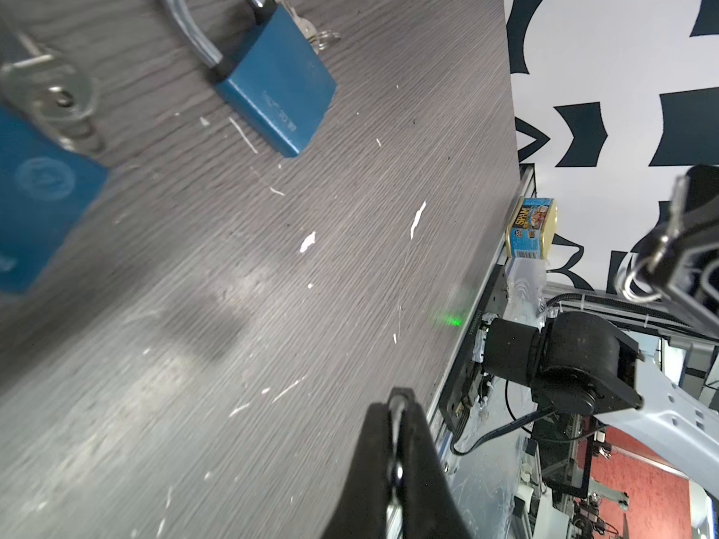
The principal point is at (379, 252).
How would the fingertips need to move, in m along the camera axes x right, y down, z forward, to reach the silver key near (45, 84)? Give x, y, z. Answer: -0.095, -0.091, -0.007
If the camera's axes are x right, y down, z forward, what are the coordinates of the blue padlock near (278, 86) relative to the camera, in m? Answer: -0.046, -0.060, 0.129
